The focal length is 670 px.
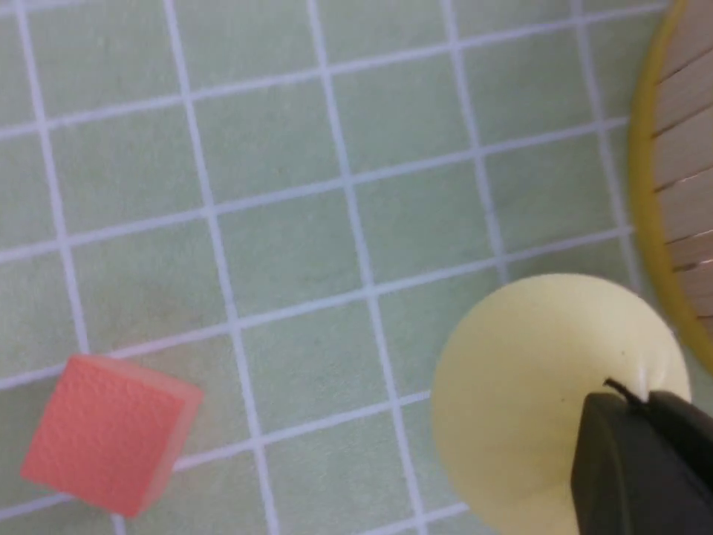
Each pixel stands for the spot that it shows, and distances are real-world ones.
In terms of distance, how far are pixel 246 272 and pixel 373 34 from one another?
9.6 cm

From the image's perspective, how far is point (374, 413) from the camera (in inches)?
9.06

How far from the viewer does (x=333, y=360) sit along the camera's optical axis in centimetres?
23.1

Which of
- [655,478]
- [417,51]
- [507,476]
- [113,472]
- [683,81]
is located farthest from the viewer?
[417,51]

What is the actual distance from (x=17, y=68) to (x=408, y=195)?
138 mm

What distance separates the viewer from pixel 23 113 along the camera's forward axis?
0.227m

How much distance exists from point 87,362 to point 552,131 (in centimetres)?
17.4

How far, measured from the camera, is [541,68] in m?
0.246

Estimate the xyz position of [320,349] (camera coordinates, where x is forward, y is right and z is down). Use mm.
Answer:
(230, -12, 28)

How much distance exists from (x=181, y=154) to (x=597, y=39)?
0.157 metres

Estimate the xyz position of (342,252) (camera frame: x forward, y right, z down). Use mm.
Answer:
(234, -5, -5)

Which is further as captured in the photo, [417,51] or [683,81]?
[417,51]

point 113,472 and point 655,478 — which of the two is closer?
point 655,478

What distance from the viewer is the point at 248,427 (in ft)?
0.742

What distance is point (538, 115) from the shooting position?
0.244 m

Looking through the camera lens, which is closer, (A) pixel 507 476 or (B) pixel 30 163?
(A) pixel 507 476

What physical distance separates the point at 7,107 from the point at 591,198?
20.4cm

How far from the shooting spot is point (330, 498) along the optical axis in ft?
0.743

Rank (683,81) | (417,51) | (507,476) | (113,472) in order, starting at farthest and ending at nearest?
(417,51) → (683,81) → (113,472) → (507,476)

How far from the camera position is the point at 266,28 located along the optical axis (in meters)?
0.237

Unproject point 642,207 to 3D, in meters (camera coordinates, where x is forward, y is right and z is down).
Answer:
(0.238, 0.102, -0.021)

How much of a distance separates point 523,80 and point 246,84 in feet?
0.327

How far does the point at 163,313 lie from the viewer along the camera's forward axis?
0.226 metres
